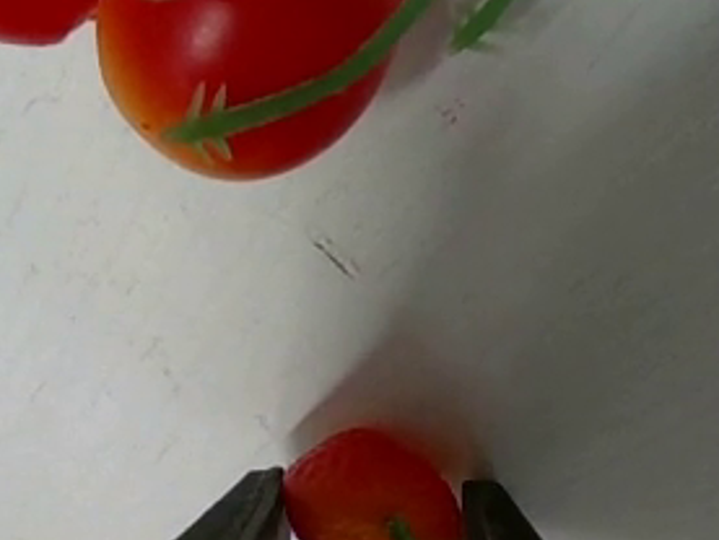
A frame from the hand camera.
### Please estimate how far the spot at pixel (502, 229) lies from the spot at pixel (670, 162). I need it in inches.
0.8 inches.

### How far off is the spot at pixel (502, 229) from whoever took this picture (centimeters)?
11.2 centimeters.

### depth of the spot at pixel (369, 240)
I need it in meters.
0.119 meters.

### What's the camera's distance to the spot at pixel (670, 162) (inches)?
3.9 inches.

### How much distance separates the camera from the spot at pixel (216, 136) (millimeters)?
82 millimeters.

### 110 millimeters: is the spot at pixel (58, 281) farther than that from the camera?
Yes.

